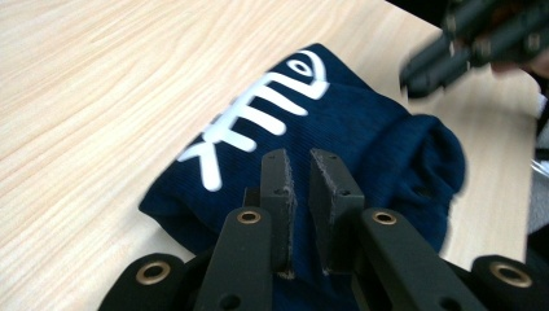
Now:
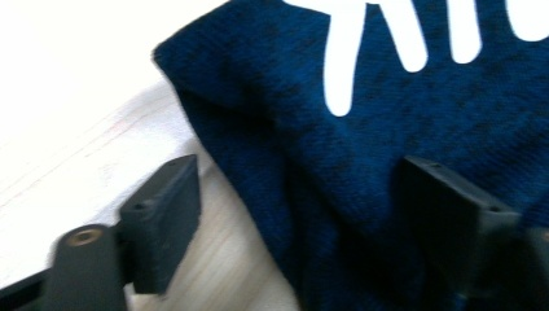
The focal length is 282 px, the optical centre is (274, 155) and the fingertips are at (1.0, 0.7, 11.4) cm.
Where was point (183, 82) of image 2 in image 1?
[153, 212]
